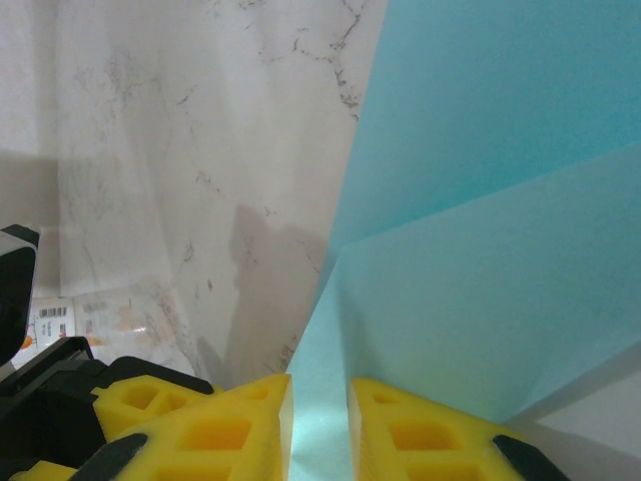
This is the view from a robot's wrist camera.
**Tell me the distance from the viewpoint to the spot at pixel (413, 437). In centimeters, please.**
7.2 cm

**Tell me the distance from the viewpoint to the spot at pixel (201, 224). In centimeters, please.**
17.3 cm

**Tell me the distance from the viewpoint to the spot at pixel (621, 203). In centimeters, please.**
5.4 cm

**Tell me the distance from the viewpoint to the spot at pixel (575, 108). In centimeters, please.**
6.1 cm

